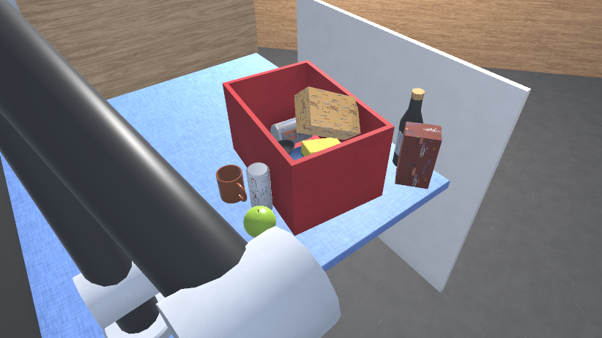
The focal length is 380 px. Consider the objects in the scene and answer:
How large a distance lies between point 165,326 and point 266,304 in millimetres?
526

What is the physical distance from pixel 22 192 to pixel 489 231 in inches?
75.66

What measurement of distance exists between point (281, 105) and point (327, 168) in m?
0.382

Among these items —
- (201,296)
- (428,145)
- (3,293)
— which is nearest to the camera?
(201,296)

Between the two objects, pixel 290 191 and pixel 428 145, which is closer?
pixel 290 191

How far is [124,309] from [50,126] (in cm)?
40.5

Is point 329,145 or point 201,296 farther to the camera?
point 329,145

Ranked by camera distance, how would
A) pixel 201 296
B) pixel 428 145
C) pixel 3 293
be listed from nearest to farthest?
pixel 201 296
pixel 3 293
pixel 428 145

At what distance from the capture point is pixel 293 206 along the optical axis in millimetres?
821

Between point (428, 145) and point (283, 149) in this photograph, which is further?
point (428, 145)

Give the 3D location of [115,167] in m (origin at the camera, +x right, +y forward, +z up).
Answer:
(-0.147, 0.302, 0.001)

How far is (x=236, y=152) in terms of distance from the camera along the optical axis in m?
1.116

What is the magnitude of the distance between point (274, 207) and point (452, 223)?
2.588 ft

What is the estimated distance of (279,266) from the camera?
0.281m

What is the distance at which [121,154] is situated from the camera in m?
0.310

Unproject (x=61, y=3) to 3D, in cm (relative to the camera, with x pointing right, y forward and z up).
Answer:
(-70.8, 112.0, 49.0)

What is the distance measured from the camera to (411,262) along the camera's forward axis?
173.4 centimetres

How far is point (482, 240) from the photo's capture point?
1858 mm

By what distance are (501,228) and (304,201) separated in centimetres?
149.5

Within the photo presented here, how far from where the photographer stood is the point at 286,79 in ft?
3.511

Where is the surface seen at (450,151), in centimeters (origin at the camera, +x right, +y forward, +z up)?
(50.8, 127.6, 5.9)

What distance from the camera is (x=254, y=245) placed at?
11.94 inches

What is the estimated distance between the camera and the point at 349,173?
853 mm
